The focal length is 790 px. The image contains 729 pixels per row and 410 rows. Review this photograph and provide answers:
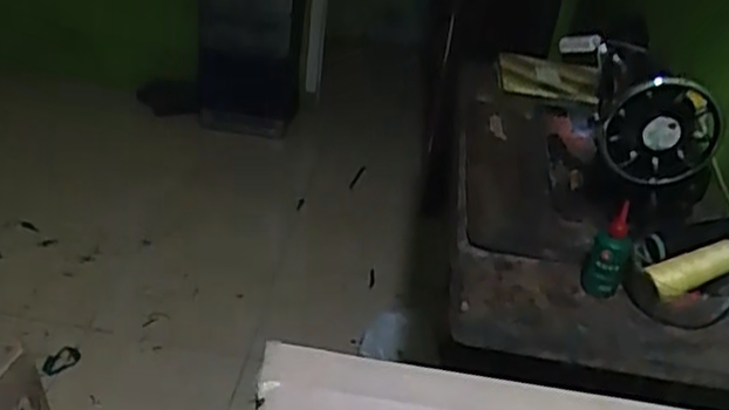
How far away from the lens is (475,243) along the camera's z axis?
3.393 feet

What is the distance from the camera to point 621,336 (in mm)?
913

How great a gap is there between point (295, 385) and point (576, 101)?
0.883m

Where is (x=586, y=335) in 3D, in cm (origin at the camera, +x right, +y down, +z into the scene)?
(25.0, 14.8, 90.2)

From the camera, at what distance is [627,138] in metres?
0.994

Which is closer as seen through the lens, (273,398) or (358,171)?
(273,398)

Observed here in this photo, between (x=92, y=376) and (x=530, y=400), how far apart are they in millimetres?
1306

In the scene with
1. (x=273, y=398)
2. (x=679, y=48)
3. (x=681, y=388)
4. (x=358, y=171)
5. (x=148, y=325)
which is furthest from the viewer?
(x=358, y=171)

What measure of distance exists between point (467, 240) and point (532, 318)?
163mm

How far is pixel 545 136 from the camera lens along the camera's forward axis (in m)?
1.335

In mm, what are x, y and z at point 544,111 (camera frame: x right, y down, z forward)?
(315, -163, 1415)

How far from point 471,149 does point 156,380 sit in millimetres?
1019

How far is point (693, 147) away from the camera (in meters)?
0.992

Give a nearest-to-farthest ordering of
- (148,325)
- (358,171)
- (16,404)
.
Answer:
(16,404) → (148,325) → (358,171)

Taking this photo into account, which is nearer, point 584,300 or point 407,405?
point 407,405

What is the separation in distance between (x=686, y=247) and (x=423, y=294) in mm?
902

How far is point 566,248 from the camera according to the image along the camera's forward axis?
3.336 ft

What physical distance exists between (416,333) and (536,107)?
0.651m

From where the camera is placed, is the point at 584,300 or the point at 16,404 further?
the point at 16,404

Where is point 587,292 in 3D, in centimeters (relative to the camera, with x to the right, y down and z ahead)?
(26.9, 10.6, 96.9)

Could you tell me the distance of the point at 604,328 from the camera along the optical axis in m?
0.921

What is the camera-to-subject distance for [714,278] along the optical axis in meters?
0.931

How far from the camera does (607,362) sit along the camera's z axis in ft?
2.902
